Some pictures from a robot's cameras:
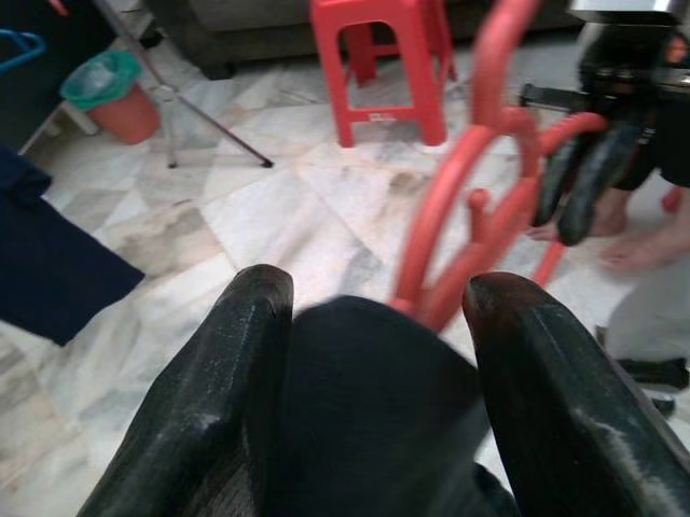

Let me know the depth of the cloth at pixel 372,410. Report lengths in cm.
~9.9cm
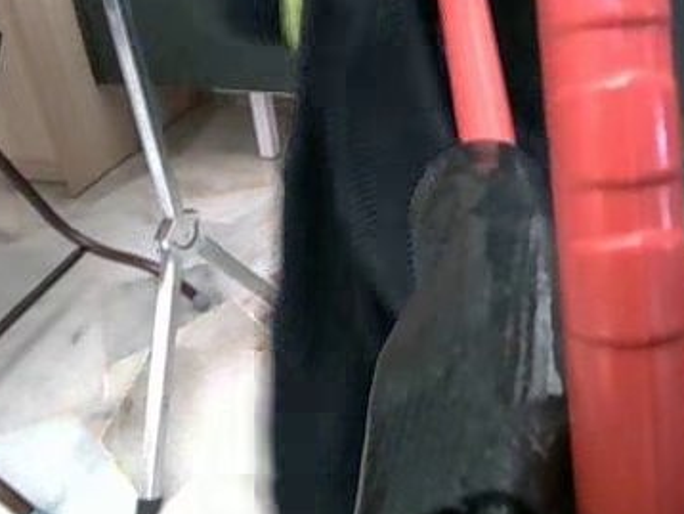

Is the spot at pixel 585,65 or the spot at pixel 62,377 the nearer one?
the spot at pixel 585,65
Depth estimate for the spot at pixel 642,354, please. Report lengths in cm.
~5.4cm
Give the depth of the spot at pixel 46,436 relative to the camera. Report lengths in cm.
~119.3cm
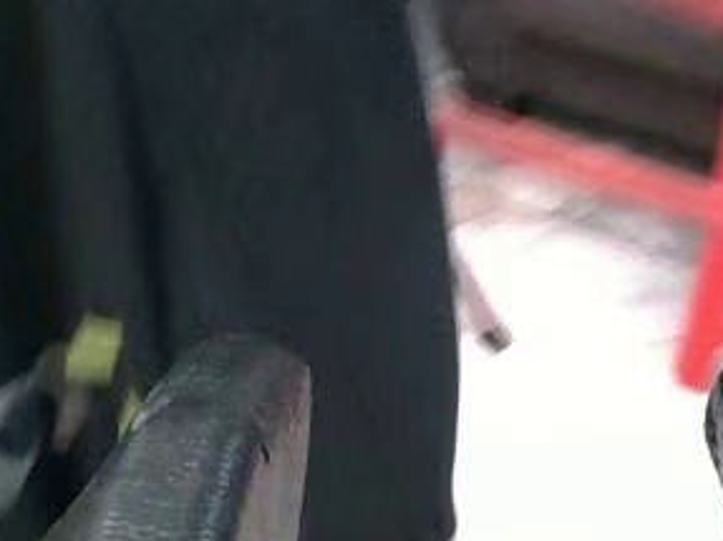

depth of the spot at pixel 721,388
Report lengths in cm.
~9.7cm
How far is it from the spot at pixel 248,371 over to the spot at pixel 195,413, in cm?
~0.9cm
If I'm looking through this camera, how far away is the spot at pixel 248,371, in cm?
~8.5cm
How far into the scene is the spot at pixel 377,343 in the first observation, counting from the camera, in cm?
~10.3cm
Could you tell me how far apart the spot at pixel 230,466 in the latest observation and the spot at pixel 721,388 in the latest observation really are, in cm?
~5.2cm
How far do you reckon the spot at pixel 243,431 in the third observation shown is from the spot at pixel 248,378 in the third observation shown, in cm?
~1.0cm
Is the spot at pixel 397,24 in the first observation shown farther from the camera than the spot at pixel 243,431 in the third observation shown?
yes
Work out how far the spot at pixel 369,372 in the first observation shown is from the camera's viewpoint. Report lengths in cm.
~10.1cm
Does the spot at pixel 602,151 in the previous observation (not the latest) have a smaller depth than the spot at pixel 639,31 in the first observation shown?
yes
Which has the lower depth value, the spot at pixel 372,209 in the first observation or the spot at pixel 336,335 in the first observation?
the spot at pixel 336,335 in the first observation
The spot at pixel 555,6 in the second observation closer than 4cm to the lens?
no
